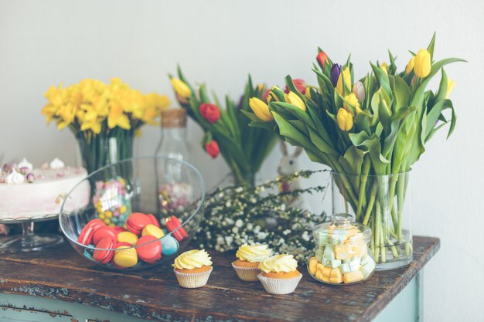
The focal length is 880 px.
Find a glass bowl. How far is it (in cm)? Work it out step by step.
Pixel: (130, 198)
Opposite edges: (62, 230), (204, 190)
Apparent size = √((204 − 62)² + (230 − 190)²) = 148 px
Actual size ≈ 30.6 cm
Distance = focal length × actual size / apparent size = 880 × 30.6 / 148 = 181.9 cm
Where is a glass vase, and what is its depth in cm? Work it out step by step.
Pixel: (379, 212)
Opposite edges: (353, 174), (409, 262)
Apparent size = √((409 − 353)² + (262 − 174)²) = 104 px
Actual size ≈ 17.9 cm
Distance = focal length × actual size / apparent size = 880 × 17.9 / 104 = 151.5 cm
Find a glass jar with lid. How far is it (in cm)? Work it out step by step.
Pixel: (342, 252)
Opposite edges: (339, 283), (344, 214)
Apparent size = √((344 − 339)² + (283 − 214)²) = 69 px
Actual size ≈ 11.4 cm
Distance = focal length × actual size / apparent size = 880 × 11.4 / 69 = 145.4 cm
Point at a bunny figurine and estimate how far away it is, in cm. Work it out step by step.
Pixel: (288, 170)
Opposite edges: (284, 142), (296, 207)
Apparent size = √((296 − 284)² + (207 − 142)²) = 66 px
Actual size ≈ 13.4 cm
Distance = focal length × actual size / apparent size = 880 × 13.4 / 66 = 178.7 cm
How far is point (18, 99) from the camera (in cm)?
224.8
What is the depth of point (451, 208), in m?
1.701
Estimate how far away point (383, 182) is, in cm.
148.4
